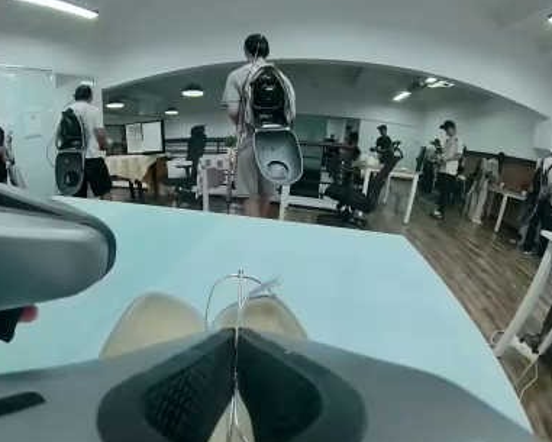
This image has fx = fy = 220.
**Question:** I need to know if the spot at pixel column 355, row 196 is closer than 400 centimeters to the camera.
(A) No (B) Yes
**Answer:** B

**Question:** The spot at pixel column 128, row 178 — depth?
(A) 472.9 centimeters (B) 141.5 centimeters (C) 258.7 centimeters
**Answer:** C

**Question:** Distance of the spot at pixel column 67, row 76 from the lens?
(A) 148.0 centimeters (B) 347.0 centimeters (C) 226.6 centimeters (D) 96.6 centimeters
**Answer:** C

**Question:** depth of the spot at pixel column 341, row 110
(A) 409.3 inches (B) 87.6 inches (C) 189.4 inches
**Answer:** C

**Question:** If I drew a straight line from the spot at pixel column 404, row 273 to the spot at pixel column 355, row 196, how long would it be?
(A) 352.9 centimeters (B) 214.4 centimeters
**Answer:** B

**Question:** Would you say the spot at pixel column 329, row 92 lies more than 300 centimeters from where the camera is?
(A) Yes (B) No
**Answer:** A

